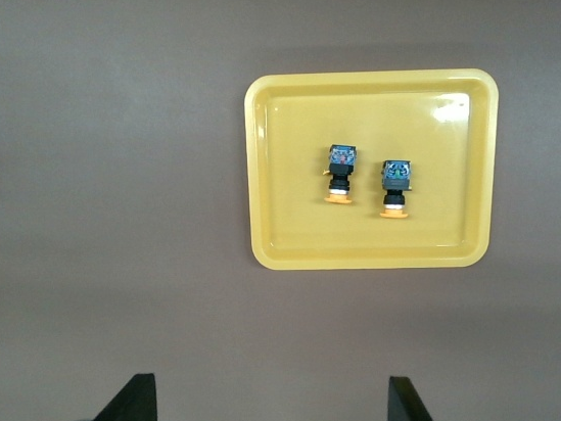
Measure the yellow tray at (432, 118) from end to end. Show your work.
Physical span ≈ 33.0 cm
Edges: (248, 172), (492, 167)
Span in the image = √((492 − 248)² + (172 − 167)²) = 244 px
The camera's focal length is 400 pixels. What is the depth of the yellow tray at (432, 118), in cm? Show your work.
Distance = focal length × physical span ÷ span in the image = 400 × 33.0 ÷ 244 = 54.1 cm
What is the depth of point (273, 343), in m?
0.62
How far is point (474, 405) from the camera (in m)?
0.62
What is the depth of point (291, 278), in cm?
59.7
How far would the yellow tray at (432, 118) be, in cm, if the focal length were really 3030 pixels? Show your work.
Distance = focal length × physical span ÷ span in the image = 3030 × 33.0 ÷ 244 = 409.8 cm
